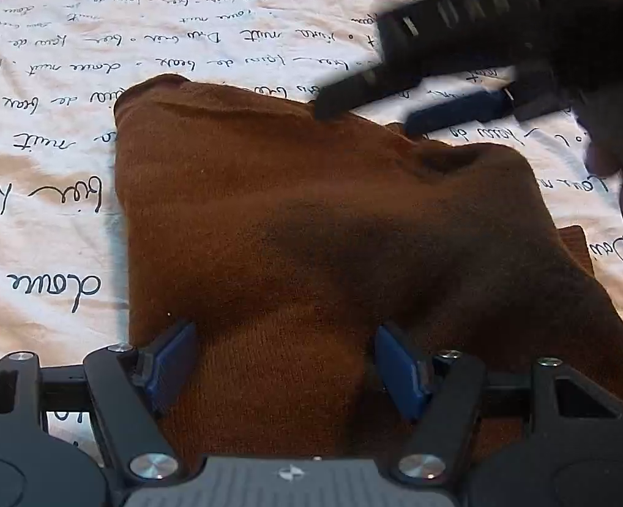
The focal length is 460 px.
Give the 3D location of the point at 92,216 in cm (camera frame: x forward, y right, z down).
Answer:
(21.0, -11.0, -1.8)

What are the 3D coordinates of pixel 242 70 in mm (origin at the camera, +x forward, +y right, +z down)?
(357, -57, -152)

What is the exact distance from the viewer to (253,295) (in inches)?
6.16

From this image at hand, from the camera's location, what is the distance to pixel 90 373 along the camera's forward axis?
8.7cm

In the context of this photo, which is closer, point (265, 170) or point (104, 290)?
point (104, 290)

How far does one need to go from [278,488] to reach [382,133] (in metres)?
0.230

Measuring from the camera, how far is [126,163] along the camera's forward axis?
0.210 meters

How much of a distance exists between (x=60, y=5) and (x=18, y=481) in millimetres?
579

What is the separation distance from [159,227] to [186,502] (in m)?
0.136

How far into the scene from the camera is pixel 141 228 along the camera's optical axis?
0.577ft

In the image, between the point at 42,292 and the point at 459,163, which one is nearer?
the point at 42,292

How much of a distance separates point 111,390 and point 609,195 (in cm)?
32.4

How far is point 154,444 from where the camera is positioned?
0.218 ft

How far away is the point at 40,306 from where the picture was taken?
0.549ft

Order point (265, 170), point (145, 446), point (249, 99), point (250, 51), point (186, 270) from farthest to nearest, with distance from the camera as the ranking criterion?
point (250, 51) > point (249, 99) > point (265, 170) > point (186, 270) > point (145, 446)

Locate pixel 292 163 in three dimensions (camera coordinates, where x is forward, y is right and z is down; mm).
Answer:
(222, -9, -44)

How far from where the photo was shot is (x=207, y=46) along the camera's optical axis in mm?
389

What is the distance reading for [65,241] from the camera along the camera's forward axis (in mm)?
195

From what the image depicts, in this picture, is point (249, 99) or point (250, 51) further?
point (250, 51)

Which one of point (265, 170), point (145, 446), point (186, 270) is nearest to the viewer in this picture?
point (145, 446)

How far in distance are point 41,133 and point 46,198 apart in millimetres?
78

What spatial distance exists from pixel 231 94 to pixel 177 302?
14.6cm

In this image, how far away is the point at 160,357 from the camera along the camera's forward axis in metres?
0.107
